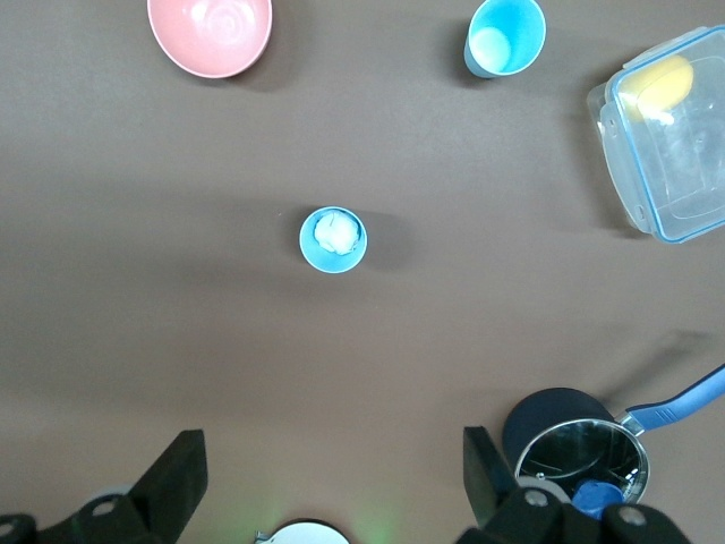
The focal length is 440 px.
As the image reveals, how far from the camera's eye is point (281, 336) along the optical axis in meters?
0.616

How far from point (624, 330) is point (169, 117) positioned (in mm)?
660

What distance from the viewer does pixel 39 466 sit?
69.1 cm

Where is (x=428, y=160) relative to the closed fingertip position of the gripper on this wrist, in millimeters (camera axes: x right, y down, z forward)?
(90, -201, 381)

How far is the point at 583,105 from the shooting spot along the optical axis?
52.1 cm

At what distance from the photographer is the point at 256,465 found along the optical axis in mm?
675

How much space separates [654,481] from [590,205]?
43.7cm

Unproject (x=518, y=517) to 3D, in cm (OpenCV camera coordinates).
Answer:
(3.4, 5.5, 9.7)

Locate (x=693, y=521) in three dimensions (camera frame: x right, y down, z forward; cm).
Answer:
(50.4, 38.1, 66.8)

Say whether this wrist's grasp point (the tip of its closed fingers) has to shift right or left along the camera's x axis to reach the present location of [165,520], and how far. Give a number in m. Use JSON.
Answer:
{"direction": "left", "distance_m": 0.044}

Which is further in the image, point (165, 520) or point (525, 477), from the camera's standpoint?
point (525, 477)

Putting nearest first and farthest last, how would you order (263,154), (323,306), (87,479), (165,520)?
(165,520) < (263,154) < (323,306) < (87,479)

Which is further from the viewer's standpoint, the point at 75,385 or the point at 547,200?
the point at 75,385

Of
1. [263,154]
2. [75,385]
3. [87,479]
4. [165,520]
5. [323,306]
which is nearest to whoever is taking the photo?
[165,520]

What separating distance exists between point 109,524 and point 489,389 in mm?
590

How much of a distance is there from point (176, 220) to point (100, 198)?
103mm

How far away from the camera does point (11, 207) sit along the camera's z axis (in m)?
0.580

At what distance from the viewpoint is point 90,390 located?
2.135ft

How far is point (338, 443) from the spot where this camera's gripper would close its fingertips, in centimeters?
53.4

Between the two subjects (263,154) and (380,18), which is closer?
(380,18)

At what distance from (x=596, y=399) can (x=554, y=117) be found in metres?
0.396

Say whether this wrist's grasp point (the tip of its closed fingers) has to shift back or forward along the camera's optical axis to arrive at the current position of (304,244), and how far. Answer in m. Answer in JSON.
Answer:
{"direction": "forward", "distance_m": 0.364}

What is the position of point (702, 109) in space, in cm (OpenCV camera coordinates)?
(37.0, -18.0, 47.6)

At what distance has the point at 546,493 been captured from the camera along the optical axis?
10.5 centimetres

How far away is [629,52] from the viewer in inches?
19.83

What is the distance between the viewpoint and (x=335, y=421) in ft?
2.129

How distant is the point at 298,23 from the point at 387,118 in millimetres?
150
